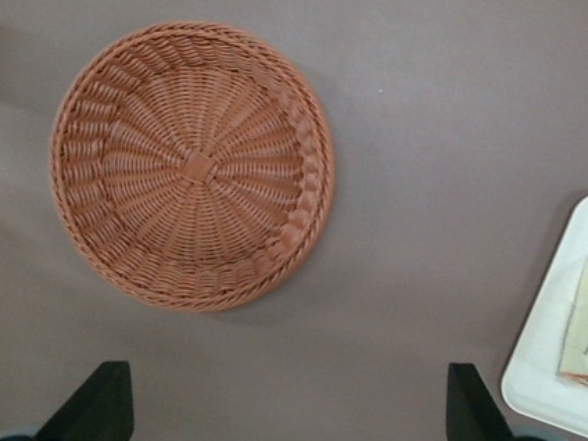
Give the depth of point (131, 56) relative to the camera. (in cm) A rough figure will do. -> 55 cm
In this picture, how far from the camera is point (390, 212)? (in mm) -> 589 mm
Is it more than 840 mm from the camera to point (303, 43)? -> nope
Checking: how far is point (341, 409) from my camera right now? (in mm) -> 625 mm
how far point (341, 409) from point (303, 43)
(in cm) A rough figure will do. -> 41 cm
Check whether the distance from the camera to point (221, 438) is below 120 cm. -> yep
